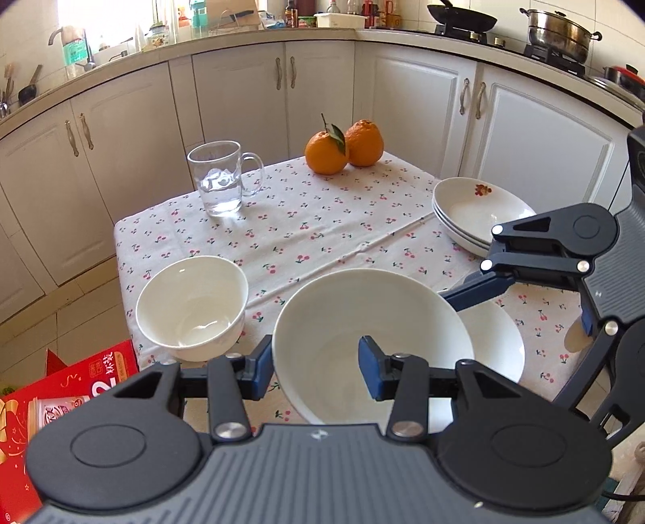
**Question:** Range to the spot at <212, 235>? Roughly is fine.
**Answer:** About 40cm from the camera.

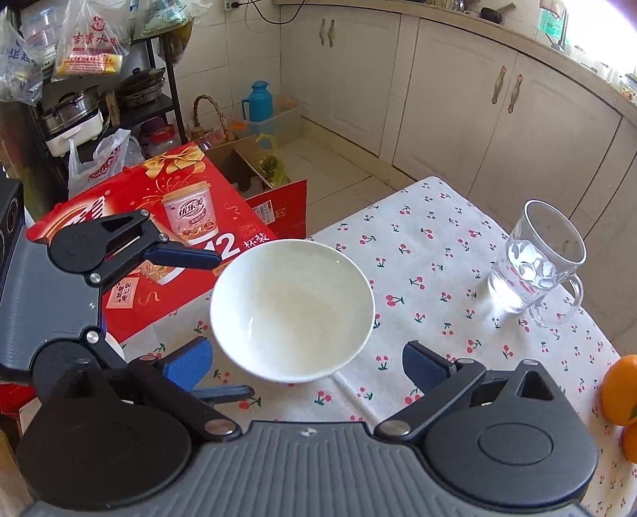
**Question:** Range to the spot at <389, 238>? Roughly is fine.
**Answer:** About 31cm from the camera.

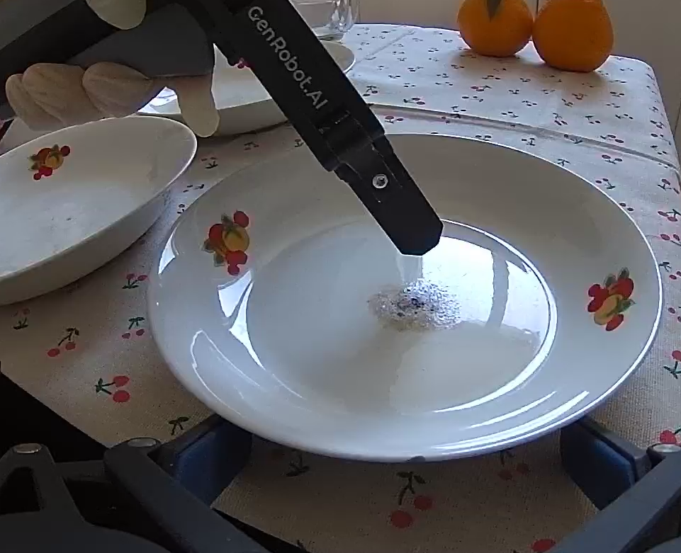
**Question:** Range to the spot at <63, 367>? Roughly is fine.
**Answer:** About 19cm from the camera.

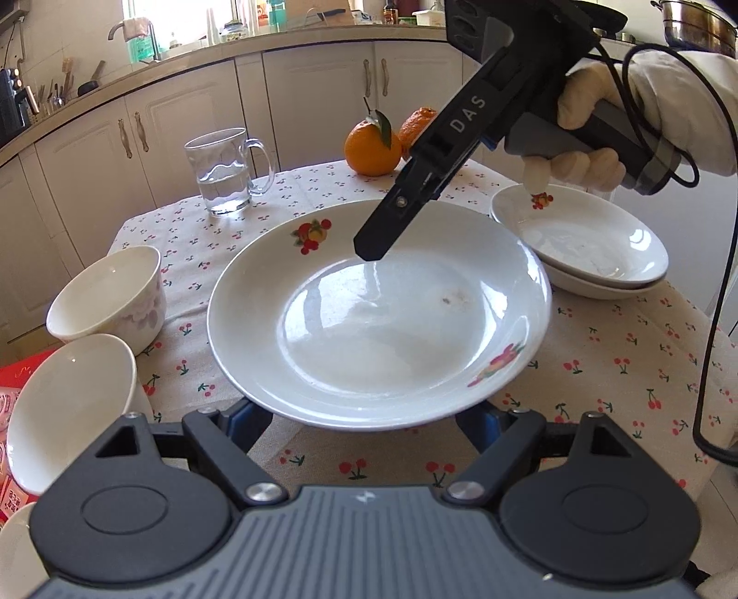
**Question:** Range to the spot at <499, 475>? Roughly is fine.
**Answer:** About 6cm from the camera.

